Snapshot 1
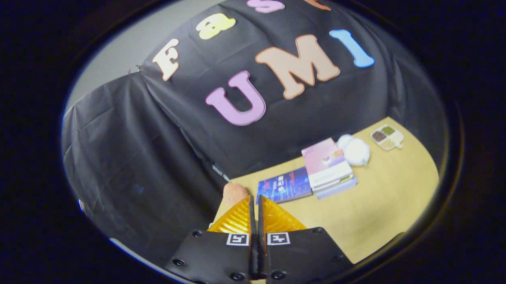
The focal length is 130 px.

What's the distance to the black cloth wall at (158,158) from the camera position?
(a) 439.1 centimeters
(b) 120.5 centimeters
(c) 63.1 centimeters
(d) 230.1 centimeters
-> (c) 63.1 centimeters
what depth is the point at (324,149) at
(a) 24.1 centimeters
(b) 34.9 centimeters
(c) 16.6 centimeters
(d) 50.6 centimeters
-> (d) 50.6 centimeters
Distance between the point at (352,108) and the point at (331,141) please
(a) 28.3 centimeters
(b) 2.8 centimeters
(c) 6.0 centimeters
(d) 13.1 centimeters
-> (a) 28.3 centimeters
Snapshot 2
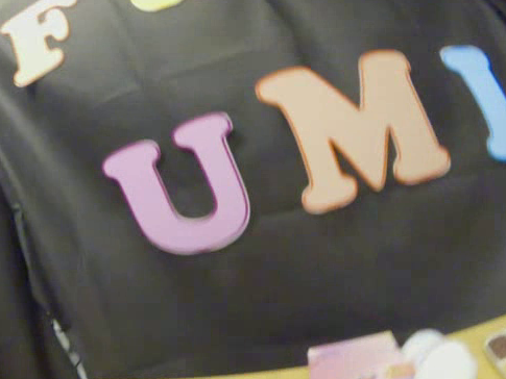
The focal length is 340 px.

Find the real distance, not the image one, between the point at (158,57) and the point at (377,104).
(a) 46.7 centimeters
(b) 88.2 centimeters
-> (a) 46.7 centimeters
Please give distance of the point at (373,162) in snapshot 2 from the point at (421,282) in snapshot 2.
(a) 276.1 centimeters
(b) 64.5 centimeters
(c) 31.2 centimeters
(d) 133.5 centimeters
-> (c) 31.2 centimeters
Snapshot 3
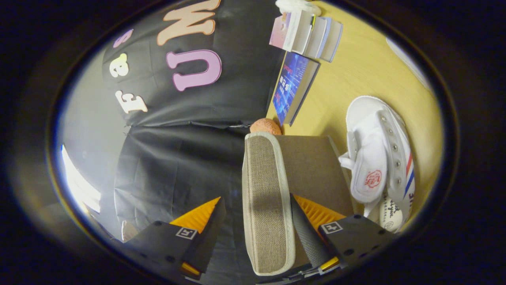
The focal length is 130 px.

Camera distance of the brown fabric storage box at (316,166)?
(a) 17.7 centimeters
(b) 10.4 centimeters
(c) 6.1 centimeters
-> (a) 17.7 centimeters
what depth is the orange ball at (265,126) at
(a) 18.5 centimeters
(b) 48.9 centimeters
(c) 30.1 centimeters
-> (b) 48.9 centimeters
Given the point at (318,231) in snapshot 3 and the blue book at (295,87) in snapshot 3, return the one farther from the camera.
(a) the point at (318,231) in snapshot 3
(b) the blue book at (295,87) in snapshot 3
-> (b) the blue book at (295,87) in snapshot 3
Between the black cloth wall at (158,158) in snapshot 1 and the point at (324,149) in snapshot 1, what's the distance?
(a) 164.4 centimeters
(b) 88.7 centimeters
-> (b) 88.7 centimeters
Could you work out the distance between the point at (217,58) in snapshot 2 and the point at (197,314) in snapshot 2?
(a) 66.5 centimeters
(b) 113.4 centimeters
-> (a) 66.5 centimeters
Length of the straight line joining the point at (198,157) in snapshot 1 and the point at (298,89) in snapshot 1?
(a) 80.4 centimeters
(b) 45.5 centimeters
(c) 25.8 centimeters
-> (a) 80.4 centimeters
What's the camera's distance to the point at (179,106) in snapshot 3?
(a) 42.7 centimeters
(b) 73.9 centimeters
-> (b) 73.9 centimeters
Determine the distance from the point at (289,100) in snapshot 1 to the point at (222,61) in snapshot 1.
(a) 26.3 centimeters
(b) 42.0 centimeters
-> (b) 42.0 centimeters
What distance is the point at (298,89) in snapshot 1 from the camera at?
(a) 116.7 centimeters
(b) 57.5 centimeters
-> (b) 57.5 centimeters
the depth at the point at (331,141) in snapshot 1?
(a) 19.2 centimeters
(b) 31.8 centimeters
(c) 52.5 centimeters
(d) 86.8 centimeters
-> (c) 52.5 centimeters
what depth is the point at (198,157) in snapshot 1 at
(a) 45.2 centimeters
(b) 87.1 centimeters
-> (b) 87.1 centimeters
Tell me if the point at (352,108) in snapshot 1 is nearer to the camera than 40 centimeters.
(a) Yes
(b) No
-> (b) No
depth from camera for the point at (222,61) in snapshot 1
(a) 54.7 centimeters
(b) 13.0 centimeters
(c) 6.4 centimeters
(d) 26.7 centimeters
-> (a) 54.7 centimeters
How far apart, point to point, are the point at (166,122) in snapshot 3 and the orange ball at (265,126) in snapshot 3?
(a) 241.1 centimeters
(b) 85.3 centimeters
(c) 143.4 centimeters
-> (b) 85.3 centimeters
